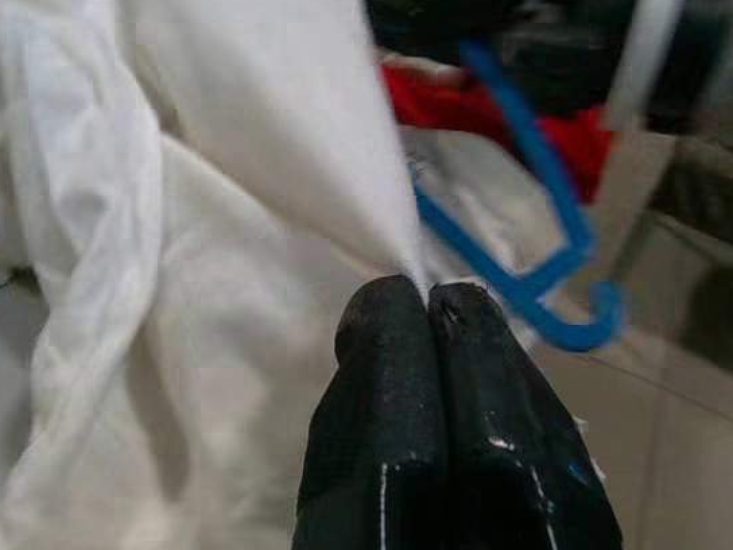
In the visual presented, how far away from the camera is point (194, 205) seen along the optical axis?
14.0cm

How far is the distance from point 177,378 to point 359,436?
0.264ft

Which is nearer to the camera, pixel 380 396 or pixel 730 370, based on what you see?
pixel 380 396

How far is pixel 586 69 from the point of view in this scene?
18.0 centimetres

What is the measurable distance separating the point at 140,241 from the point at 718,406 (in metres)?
1.103

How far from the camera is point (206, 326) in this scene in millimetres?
128

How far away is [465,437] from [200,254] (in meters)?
0.094

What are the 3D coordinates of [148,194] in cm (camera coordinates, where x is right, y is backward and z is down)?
(-5.9, -14.6, -2.1)

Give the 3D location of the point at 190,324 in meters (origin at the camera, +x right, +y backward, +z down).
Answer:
(-0.042, -0.130, 0.012)

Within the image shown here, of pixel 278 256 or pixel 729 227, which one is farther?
pixel 729 227

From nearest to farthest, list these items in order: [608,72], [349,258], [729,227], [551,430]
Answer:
[551,430], [349,258], [608,72], [729,227]

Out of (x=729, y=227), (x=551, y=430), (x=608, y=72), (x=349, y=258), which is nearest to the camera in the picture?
(x=551, y=430)

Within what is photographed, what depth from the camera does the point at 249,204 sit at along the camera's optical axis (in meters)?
0.131

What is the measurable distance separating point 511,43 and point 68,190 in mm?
150

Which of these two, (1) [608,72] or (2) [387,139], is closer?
(2) [387,139]

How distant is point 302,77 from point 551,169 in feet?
0.310

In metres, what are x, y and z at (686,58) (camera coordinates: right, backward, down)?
(0.105, -0.173, -0.071)

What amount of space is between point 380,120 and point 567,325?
0.256ft

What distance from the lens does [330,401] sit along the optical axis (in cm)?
6.8

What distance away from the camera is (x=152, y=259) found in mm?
140

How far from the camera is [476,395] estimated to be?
0.066 metres

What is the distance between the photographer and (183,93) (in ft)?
0.468

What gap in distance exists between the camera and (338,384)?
6.9 cm
